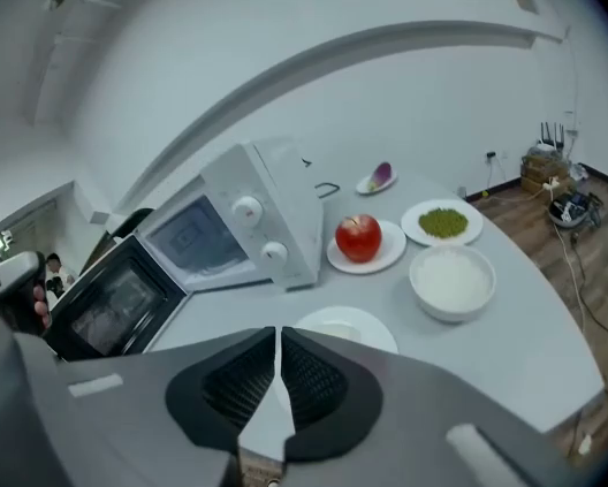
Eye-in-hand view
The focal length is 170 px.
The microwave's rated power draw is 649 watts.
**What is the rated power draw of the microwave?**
The microwave's rated power draw is 649 watts.

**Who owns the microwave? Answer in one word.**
Unknown

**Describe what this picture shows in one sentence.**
A gripper reaches over a white table holding a white microwave with its door open, a white bowl, and plates with items such as a red tomato-like object and a pile of small green pieces.

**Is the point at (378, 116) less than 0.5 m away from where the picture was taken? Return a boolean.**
False

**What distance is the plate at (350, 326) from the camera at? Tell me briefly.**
Roughly 0.220 m from the viewpoint.

